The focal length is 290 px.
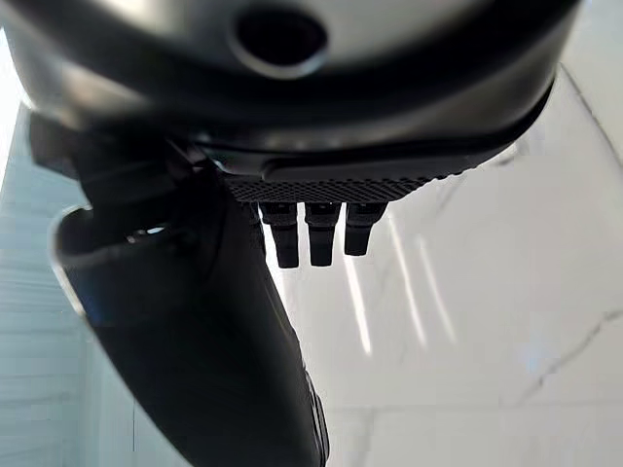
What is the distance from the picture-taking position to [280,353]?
0.060 meters

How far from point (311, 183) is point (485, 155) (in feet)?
0.112

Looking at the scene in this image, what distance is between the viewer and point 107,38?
3.5 centimetres

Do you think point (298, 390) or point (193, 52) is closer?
point (193, 52)

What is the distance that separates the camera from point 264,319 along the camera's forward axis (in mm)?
57

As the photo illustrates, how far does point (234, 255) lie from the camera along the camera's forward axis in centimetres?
5.2

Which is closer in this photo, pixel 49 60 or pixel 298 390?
pixel 49 60

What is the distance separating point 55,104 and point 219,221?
1.07 inches

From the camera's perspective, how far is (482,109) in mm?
48

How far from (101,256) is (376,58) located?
4.8cm

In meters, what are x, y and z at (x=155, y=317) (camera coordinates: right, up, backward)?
(-0.024, -0.011, -0.046)

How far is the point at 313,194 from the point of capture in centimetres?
7.2

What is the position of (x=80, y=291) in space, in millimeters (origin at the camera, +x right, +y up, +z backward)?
(-34, -7, -44)

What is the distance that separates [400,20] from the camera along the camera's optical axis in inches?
1.44

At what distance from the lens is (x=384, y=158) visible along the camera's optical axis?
0.055m

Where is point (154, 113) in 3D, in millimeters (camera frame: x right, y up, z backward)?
(-22, 19, -43)

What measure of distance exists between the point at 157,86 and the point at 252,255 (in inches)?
1.18

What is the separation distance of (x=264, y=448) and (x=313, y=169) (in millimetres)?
58

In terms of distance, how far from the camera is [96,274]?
0.044 m

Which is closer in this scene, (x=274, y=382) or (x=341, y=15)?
(x=341, y=15)

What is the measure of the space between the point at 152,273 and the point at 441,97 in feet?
0.170
